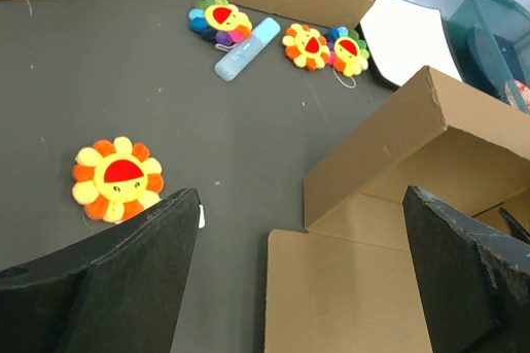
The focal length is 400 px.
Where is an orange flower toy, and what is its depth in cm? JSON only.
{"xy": [117, 175], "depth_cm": 30.5}
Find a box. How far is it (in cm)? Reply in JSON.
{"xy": [346, 329], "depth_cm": 36.8}
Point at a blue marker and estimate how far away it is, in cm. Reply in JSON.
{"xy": [228, 67], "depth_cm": 42.7}
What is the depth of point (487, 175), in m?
0.425
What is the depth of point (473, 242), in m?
0.091
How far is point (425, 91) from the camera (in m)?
0.296
